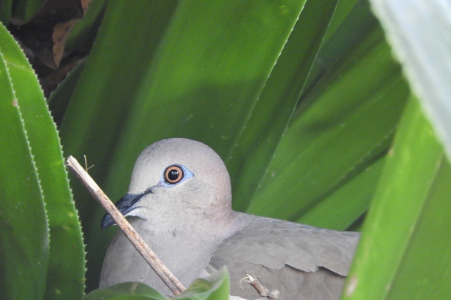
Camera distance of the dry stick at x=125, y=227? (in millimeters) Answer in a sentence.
From the lens, the dry stick at x=125, y=227 is about 284 millimetres away.

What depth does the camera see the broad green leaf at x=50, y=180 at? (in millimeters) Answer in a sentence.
Measured from the camera, the broad green leaf at x=50, y=180 is 295 millimetres away.

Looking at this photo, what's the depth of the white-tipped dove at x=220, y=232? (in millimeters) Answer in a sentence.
In this image, the depth of the white-tipped dove at x=220, y=232 is roughly 392 millimetres.

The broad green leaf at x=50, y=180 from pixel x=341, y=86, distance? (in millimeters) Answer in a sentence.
The segment joining the broad green leaf at x=50, y=180 and pixel x=341, y=86 has a length of 148 millimetres.

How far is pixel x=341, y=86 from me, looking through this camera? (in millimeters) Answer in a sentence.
Pixel x=341, y=86 lies at roughly 384 millimetres from the camera.

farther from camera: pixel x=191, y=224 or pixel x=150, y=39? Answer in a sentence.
Of the pair pixel x=191, y=224 and pixel x=150, y=39, the one farther out is pixel x=191, y=224.

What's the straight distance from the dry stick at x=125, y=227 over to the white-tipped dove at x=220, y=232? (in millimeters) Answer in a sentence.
The estimated distance from the white-tipped dove at x=220, y=232 to the dry stick at x=125, y=227 is 113 millimetres.

